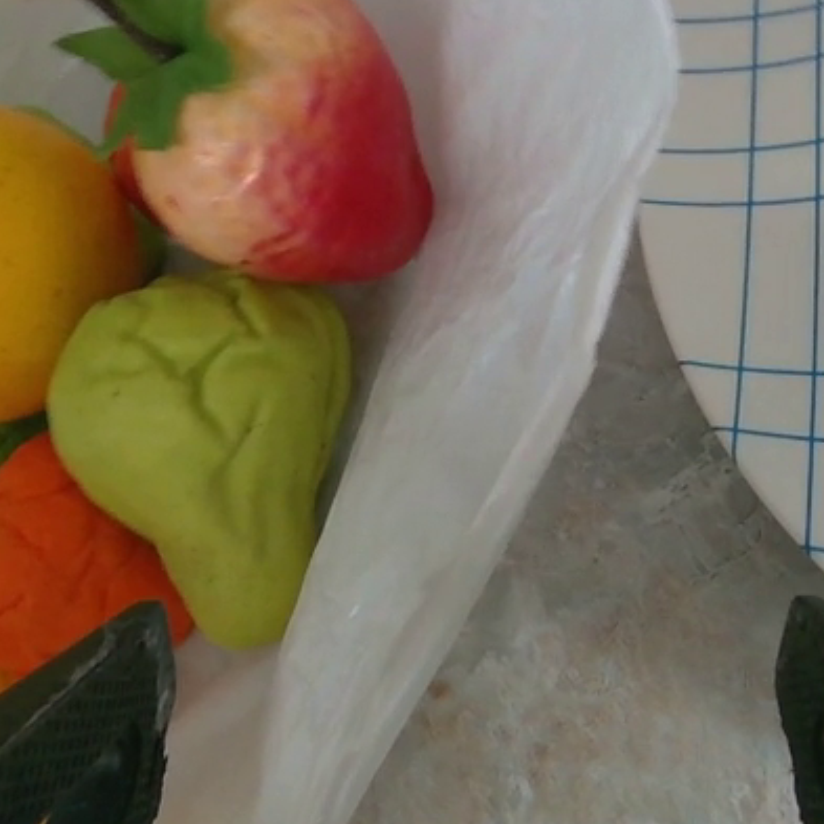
Q: If you cut the photo in half but wanted to keep the red strawberry at (282, 124), which half would you keep, left or right?
A: Left
Q: Is there more horizontal room between the red strawberry at (282, 124) and the left edge of the photo than between it and the right edge?
A: No
Q: Reading the image from its top edge downward, does the yellow-green pear come after the red strawberry at (282, 124)?
A: Yes
Q: Which half of the photo, right or left, would you crop off to get rid of the yellow-green pear?
A: Left
